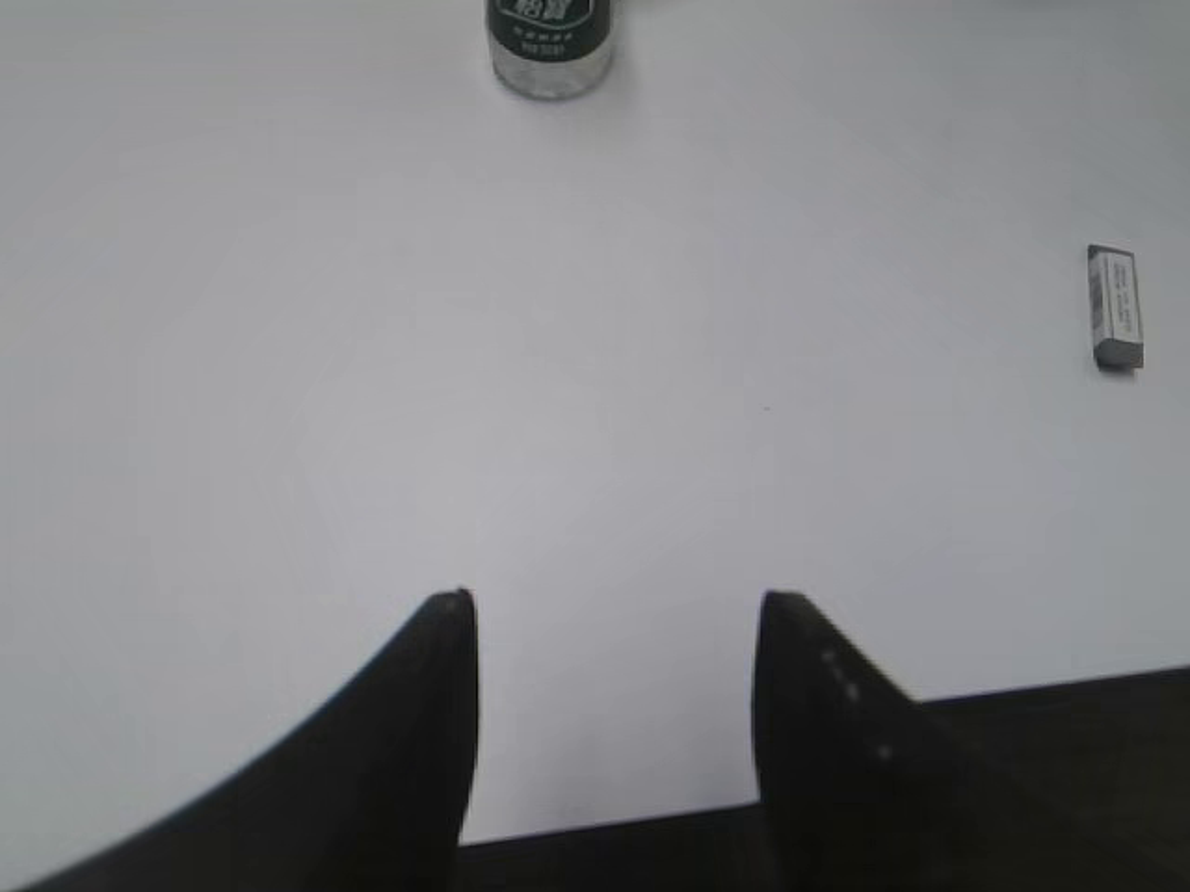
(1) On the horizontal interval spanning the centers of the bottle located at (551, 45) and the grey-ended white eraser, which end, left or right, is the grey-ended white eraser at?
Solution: Right.
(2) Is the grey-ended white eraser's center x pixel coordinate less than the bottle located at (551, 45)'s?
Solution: No.
